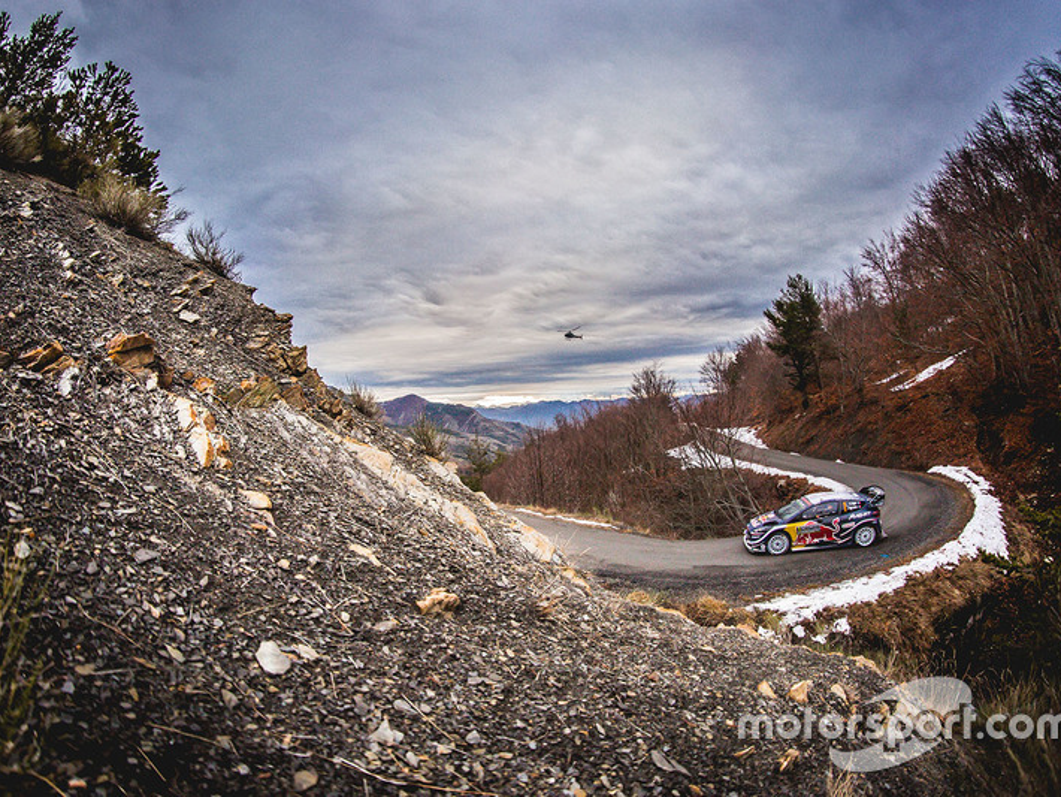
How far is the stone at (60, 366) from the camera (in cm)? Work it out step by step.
Edges: (41, 373), (73, 358)
True size ~ 30.0 cm
Apparent size = sqrt((73 - 41)**2 + (373 - 358)**2) = 35 px
Focal length ~ 480 px
Depth = focal length * true size / apparent size = 480 * 30.0 / 35 = 411.4 cm
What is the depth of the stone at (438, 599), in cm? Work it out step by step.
Edges: (416, 603), (460, 599)
True size ~ 35.4 cm
Apparent size = sqrt((460 - 416)**2 + (603 - 599)**2) = 44 px
Depth = focal length * true size / apparent size = 480 * 35.4 / 44 = 386.2 cm
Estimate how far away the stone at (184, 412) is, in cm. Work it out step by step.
Edges: (178, 397), (186, 431)
True size ~ 33.6 cm
Apparent size = sqrt((186 - 178)**2 + (431 - 397)**2) = 35 px
Depth = focal length * true size / apparent size = 480 * 33.6 / 35 = 460.8 cm
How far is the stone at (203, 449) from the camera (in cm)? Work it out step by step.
Edges: (194, 426), (211, 465)
True size ~ 38.4 cm
Apparent size = sqrt((211 - 194)**2 + (465 - 426)**2) = 43 px
Depth = focal length * true size / apparent size = 480 * 38.4 / 43 = 428.7 cm
